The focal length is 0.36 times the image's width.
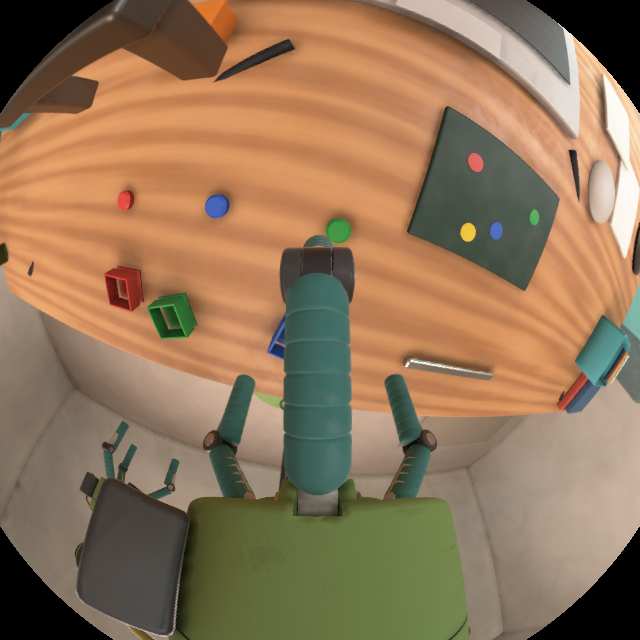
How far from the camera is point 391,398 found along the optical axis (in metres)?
0.131

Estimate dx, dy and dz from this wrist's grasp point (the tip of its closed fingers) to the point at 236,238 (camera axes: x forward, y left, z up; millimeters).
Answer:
(95, 90, 104)

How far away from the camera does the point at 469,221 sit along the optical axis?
0.202m

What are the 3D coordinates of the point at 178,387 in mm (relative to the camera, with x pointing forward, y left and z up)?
(1508, 1108, -528)

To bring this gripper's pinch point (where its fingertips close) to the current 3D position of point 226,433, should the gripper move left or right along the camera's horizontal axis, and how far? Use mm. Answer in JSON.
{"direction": "left", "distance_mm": 50}

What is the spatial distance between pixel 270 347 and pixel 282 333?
0.030 metres

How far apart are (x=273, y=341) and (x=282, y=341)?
0.035 meters

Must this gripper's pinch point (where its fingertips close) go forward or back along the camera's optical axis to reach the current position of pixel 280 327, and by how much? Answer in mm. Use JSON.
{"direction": "forward", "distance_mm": 118}

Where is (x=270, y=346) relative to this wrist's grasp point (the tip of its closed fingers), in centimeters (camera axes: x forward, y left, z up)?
(13.0, 5.7, -1.5)

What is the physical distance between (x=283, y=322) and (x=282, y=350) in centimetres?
5.1

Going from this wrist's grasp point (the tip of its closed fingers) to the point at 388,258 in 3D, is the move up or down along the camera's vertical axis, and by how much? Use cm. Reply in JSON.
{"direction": "up", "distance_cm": 8.3}

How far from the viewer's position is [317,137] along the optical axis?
17.2 cm

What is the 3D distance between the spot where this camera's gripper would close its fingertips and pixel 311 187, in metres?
0.162

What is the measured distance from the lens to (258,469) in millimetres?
2108

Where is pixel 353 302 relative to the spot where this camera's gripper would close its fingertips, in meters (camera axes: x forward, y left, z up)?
(0.134, -0.039, 0.037)

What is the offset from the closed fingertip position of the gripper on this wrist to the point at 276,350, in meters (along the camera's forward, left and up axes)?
(0.143, 0.053, -0.021)

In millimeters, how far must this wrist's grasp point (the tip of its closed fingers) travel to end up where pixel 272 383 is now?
234

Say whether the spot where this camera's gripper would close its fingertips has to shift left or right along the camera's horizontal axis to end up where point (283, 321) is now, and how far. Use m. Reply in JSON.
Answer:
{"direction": "left", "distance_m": 0.040}

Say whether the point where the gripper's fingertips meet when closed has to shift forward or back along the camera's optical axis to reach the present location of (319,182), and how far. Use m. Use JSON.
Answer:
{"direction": "forward", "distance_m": 0.066}

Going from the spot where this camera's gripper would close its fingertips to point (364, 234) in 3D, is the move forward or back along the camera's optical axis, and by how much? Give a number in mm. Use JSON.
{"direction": "forward", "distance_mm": 93}
